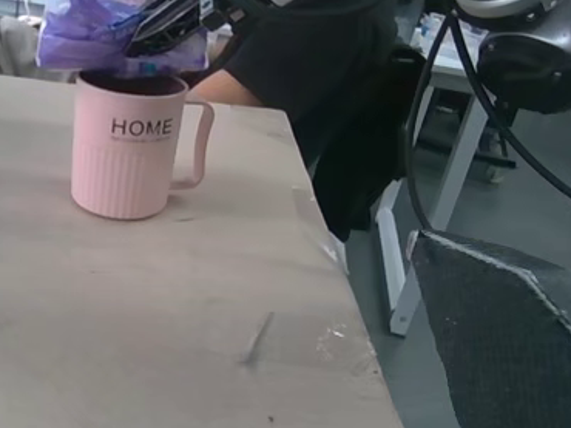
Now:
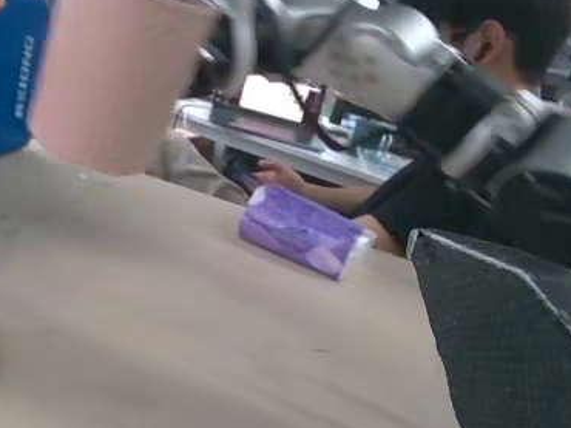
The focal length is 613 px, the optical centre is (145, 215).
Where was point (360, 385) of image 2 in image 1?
[224, 246]
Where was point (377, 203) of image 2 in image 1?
[227, 56]
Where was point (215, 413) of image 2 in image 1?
[74, 314]
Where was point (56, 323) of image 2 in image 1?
out of view
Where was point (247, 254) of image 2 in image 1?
hidden
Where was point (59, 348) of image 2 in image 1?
out of view
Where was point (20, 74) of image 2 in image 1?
out of view
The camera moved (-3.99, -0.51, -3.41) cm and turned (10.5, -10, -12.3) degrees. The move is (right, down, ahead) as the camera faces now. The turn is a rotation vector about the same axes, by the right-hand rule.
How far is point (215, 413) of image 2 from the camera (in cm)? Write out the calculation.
Same point in image 1: (74, 314)
Lens distortion: small
Corrected for the turn = (74, 314) rotated by (-10.5, 10, 12.3) degrees = (147, 425)
Shift in x = 147 - 215 = -68 px
Pixels from centre = 147 - 145 = 2 px
Depth = (focal length · move right - pixels from centre · move ahead) / shift = (613 · (-3.99) - 2 · (-3.41)) / (-68) = (-2445.87 - (-6.82)) / (-68) = -2439.05 / (-68) = 35.9 cm
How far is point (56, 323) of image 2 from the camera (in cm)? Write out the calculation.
Same point in image 1: out of view, so can't triangulate
Estimated depth ≈ 40.4 cm
